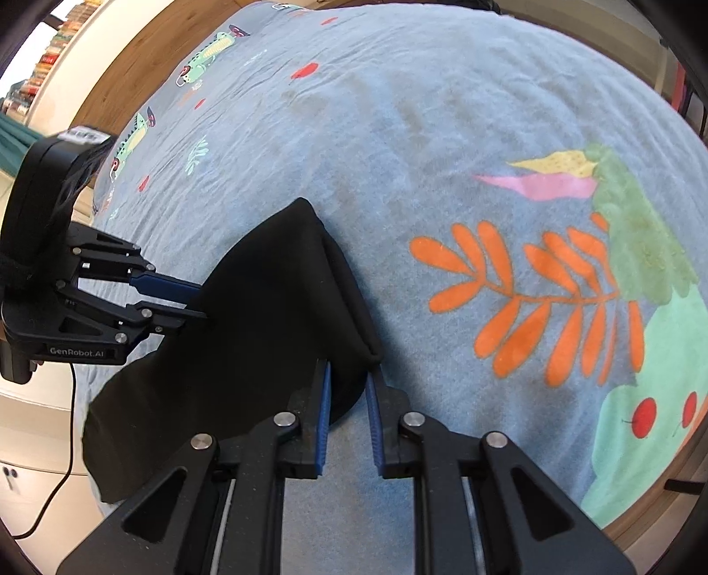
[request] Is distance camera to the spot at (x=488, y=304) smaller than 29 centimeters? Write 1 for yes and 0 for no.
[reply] 1
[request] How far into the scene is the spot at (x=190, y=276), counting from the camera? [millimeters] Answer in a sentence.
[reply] The spot at (x=190, y=276) has a depth from the camera of 239 millimeters.
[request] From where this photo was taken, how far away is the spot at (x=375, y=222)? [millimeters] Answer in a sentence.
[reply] Along the camera's viewing axis, the spot at (x=375, y=222) is 165 millimeters out.
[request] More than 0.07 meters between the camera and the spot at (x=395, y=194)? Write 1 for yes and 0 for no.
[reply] 1
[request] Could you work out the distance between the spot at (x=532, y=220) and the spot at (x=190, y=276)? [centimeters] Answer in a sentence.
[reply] The direct distance between the spot at (x=532, y=220) and the spot at (x=190, y=276) works out to 28.5 centimeters.
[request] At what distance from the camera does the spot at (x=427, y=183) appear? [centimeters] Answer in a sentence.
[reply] From the viewpoint of this photo, the spot at (x=427, y=183) is 15.5 centimeters away.
